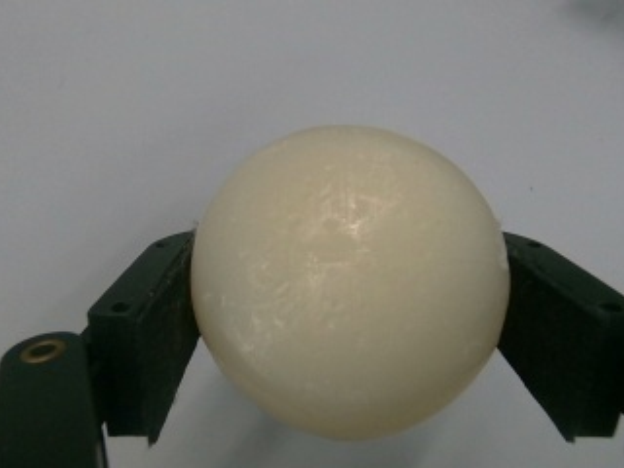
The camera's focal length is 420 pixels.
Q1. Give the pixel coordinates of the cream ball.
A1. (351, 283)

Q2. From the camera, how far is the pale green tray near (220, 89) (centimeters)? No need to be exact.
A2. No pale green tray visible.

